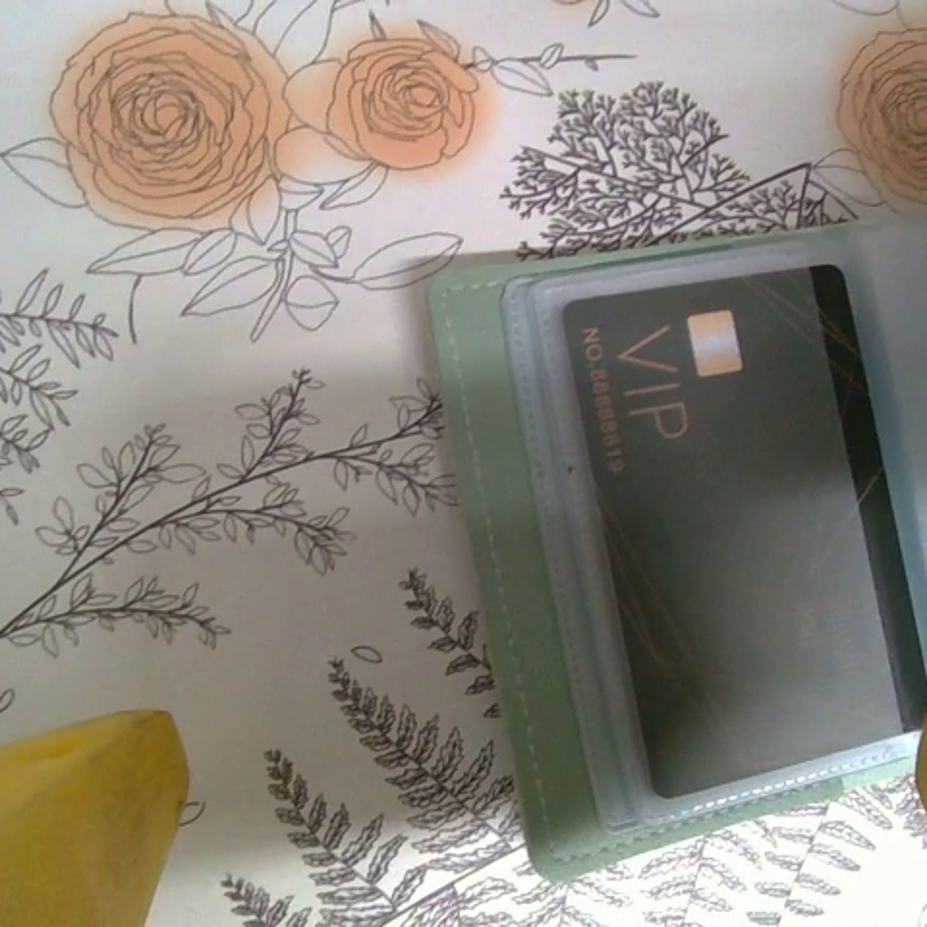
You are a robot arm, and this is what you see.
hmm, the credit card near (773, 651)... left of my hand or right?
right

